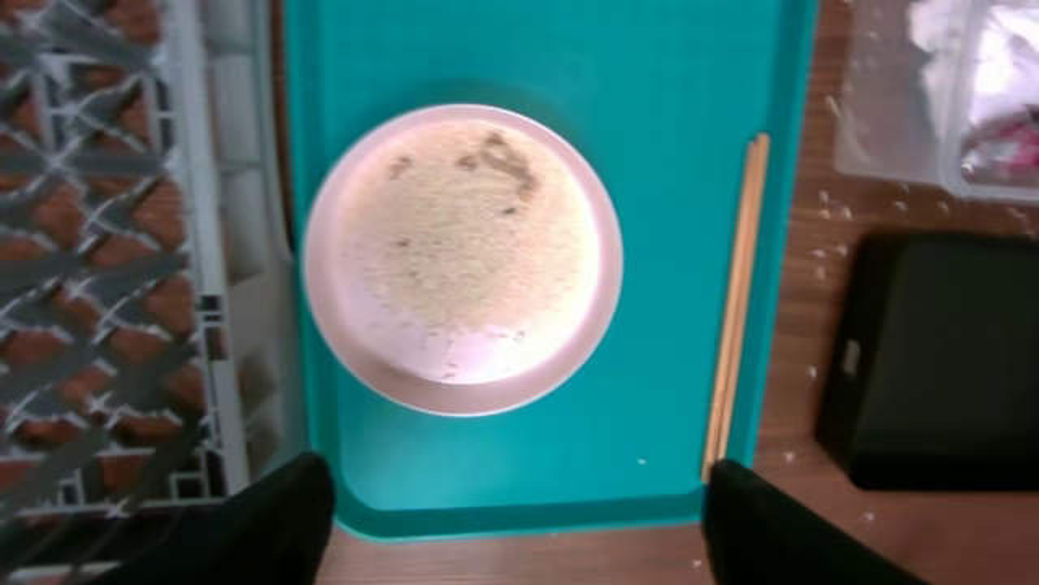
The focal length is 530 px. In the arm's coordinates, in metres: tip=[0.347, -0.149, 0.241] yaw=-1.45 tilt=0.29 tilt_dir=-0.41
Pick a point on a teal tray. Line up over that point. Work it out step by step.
Teal tray: pixel (658, 78)
Where the gripper would land: (461, 270)
Offset right in the picture ≈ 0.122 m
Offset up in the picture ≈ 0.116 m
Picture right, in the arm's axes = (cos(yaw), sin(yaw)) = (cos(-1.45), sin(-1.45)) = (0.121, -0.993)
Picture up, in the arm's axes = (-sin(yaw), cos(yaw)) = (0.993, 0.121)
Move = offset right * picture right + offset up * picture up = 0.122 * (0.121, -0.993) + 0.116 * (0.993, 0.121) = (0.130, -0.107) m
Goal = tip + move = (0.347, -0.149) + (0.130, -0.107) = (0.477, -0.256) m
Distance to move = sqrt(0.130^2 + (-0.107)^2) = 0.168 m
Already lined up (within 0.02 m)? 0.168 >= 0.02, so no
